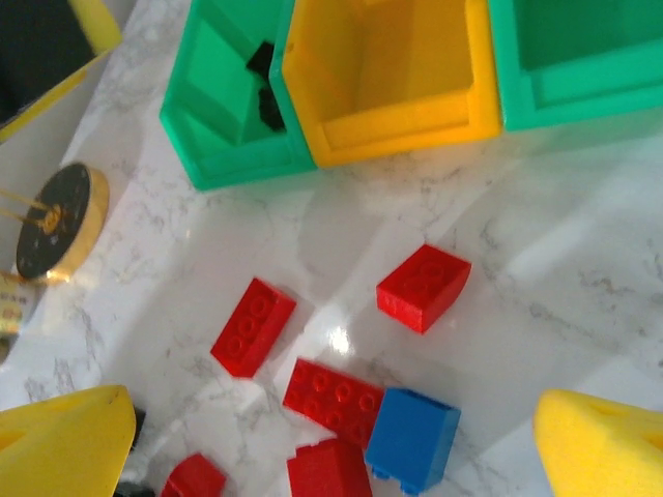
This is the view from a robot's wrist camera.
[request] Should the gripper move down or up in the image if it needs to back off from the blue brick at (411, 438)?
[reply] up
[request] Do the gripper's fingertips sit within 10 cm of the flat red brick at (334, 395), measured in a straight line?
[reply] no
[request] Which way should the gripper move sideways to line up with the blue brick at (411, 438), left or right?
[reply] right
